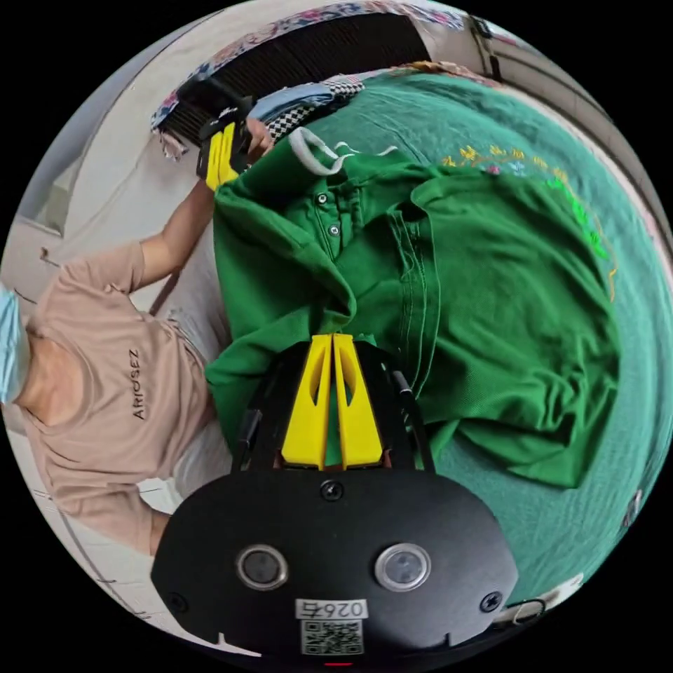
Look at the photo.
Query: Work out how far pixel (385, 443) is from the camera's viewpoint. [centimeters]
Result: around 6.2 centimeters
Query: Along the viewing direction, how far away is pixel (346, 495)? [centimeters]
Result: around 4.3 centimeters
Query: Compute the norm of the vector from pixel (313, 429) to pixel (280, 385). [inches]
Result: around 1.1 inches
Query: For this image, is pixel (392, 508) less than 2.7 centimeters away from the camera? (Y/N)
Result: N
